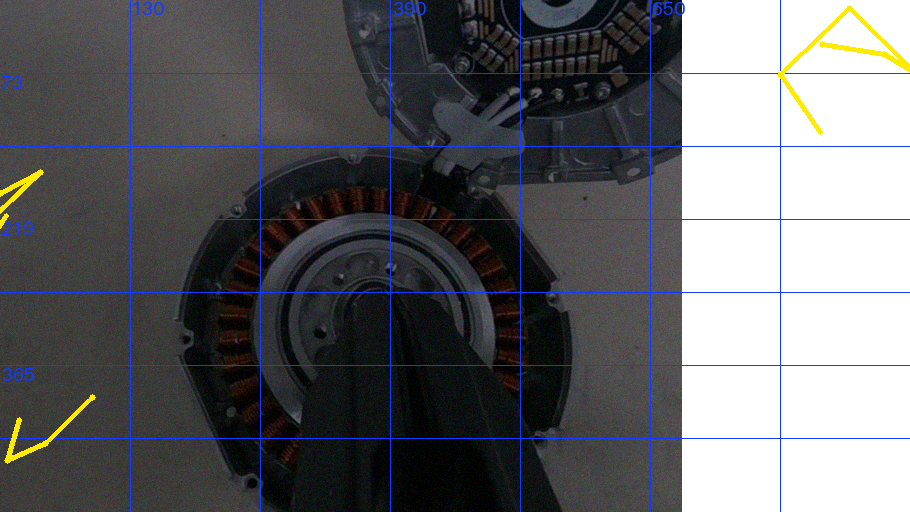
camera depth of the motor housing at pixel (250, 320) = 106 mm
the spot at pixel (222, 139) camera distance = 147 mm
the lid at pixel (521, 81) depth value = 104 mm
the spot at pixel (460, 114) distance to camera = 107 mm
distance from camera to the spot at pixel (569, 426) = 125 mm
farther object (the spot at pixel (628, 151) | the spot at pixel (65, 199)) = the spot at pixel (65, 199)
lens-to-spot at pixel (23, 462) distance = 111 mm
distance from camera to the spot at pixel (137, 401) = 118 mm
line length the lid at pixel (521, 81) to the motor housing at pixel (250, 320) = 86 mm
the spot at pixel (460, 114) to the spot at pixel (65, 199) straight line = 119 mm
